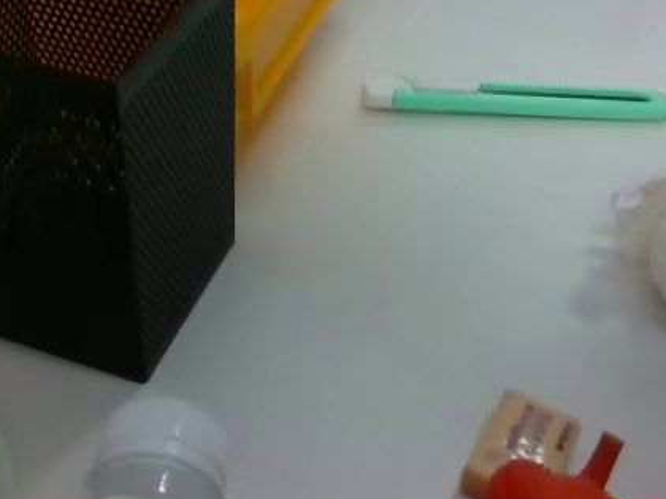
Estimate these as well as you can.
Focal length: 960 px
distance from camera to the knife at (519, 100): 40.1 centimetres
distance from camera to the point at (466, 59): 43.9 centimetres
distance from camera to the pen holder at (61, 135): 23.1 centimetres
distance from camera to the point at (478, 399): 29.5 centimetres
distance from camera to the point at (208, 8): 25.5 centimetres
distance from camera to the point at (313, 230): 34.7 centimetres
